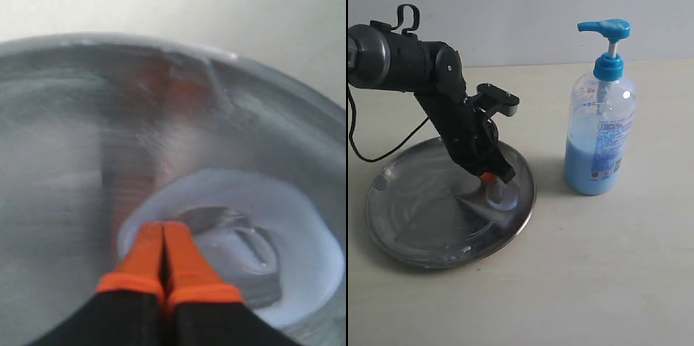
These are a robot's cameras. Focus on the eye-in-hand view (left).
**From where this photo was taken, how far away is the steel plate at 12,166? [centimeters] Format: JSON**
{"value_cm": 11}

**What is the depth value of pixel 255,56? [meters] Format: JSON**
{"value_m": 0.11}

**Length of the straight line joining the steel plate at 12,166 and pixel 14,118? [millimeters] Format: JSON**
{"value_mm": 15}

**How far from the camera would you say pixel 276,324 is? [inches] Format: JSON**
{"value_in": 5}

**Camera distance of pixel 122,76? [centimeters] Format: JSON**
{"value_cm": 11}

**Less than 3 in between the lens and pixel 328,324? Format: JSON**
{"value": false}

